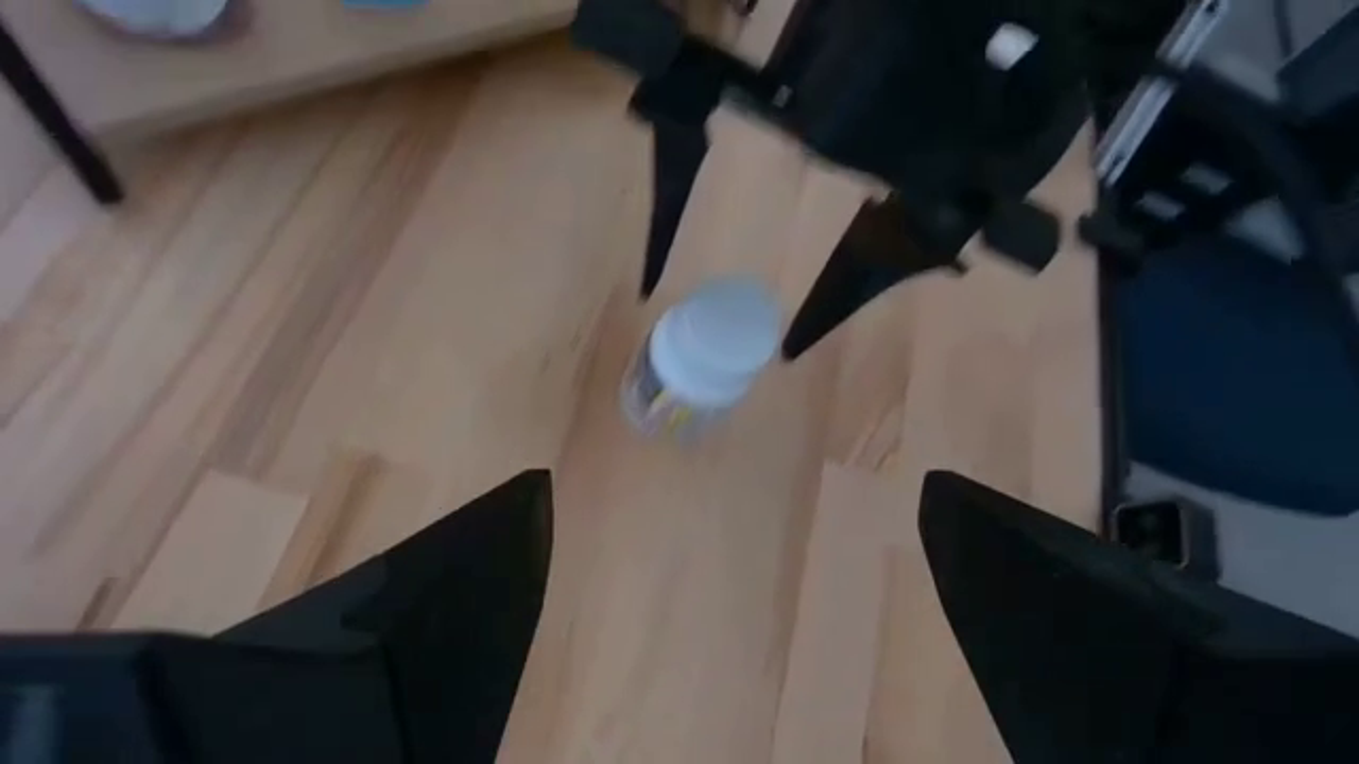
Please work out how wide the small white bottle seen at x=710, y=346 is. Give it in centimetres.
~4.7 cm
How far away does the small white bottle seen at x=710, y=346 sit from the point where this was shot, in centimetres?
~27.3 cm
